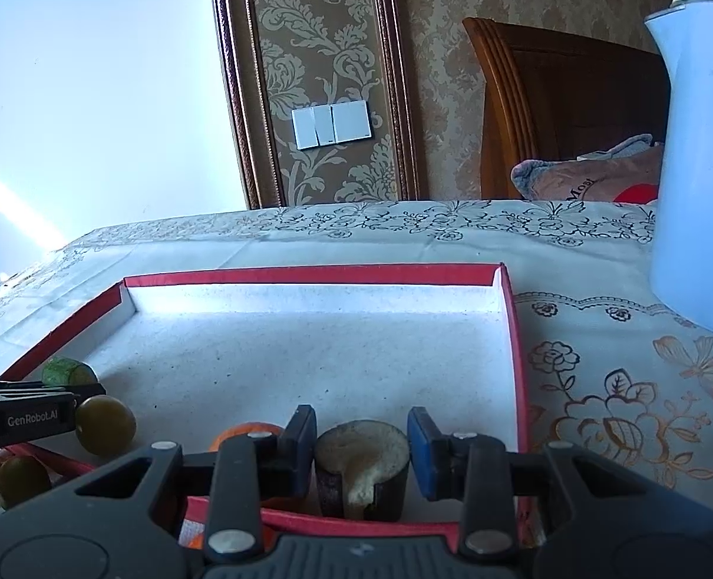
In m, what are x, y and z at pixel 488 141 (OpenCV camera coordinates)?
(0.353, -0.404, 1.102)

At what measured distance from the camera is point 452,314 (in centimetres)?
28.6

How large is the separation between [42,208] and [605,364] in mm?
1055

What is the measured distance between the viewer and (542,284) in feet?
1.036

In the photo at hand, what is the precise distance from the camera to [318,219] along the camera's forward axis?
0.557m

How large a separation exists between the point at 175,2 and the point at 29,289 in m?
0.666

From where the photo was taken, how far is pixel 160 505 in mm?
64

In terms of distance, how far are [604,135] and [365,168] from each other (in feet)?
2.683

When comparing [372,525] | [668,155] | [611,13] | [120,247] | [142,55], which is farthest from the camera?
[611,13]

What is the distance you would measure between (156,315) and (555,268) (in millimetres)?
341

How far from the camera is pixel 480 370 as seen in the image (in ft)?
0.759

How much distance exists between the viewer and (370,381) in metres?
0.237

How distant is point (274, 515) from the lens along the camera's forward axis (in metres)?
0.115

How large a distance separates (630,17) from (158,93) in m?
1.727

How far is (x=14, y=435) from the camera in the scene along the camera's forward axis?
5.48 inches

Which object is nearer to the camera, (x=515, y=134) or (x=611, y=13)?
(x=515, y=134)

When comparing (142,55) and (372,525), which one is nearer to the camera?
(372,525)

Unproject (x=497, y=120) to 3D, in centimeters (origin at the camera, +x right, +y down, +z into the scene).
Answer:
(36.6, -44.7, 105.2)

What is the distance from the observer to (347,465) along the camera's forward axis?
4.83 inches

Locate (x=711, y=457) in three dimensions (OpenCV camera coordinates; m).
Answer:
(0.164, 0.076, 0.142)

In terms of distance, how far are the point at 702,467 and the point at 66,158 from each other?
1088 millimetres

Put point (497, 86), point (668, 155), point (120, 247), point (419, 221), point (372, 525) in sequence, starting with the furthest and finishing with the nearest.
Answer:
1. point (497, 86)
2. point (120, 247)
3. point (419, 221)
4. point (668, 155)
5. point (372, 525)
